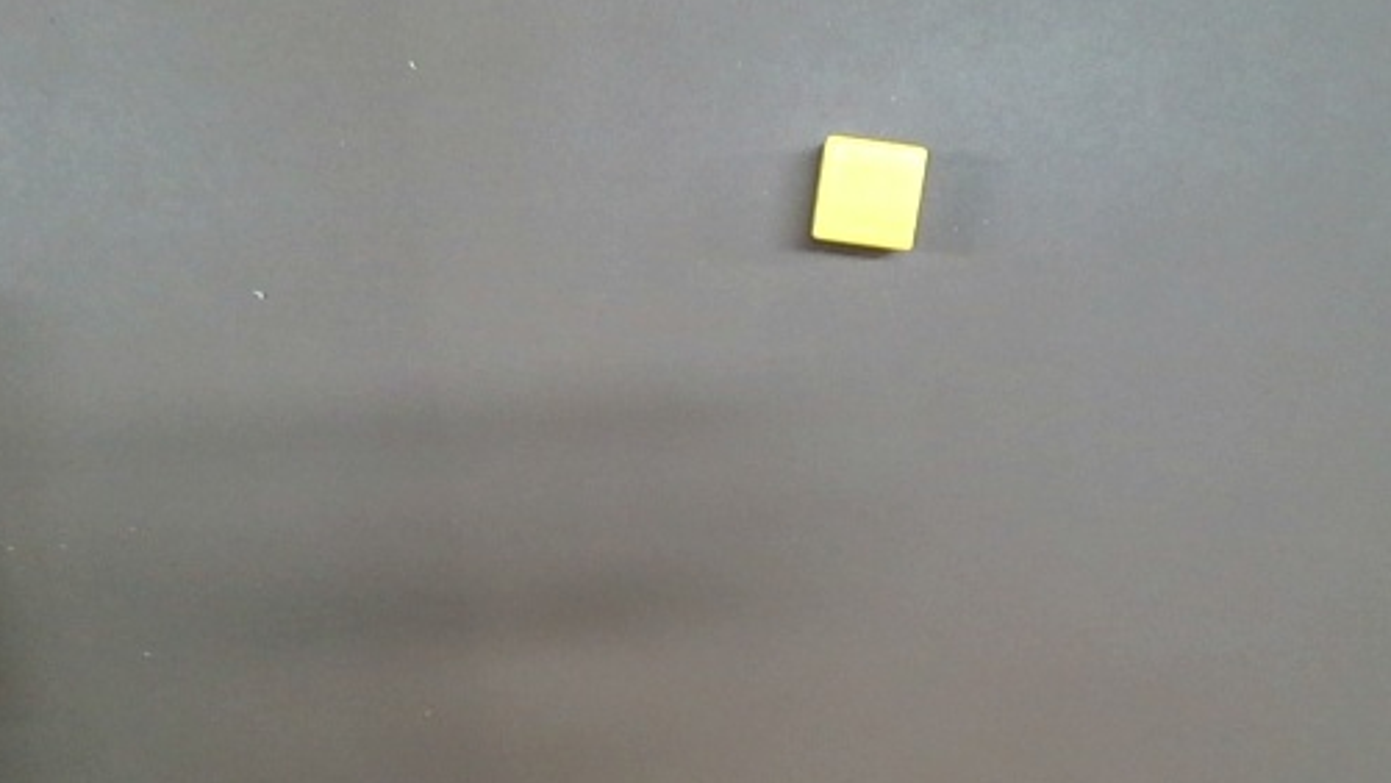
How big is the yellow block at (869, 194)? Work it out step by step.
Actual size ≈ 5.2 cm
Endpoints: (862, 246), (877, 139)
Apparent size = √((877 - 862)² + (246 - 139)²) = 108 px
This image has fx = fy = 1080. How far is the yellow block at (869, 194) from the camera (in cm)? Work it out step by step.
Depth = focal length · actual size / apparent size = 1080 · 5.2 / 108 = 52.0 cm
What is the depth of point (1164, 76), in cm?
55.2
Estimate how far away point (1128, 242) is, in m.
0.58
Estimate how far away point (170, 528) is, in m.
0.65
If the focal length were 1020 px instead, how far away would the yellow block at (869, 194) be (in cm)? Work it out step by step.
Depth = focal length · actual size / apparent size = 1020 · 5.2 / 108 = 49.1 cm
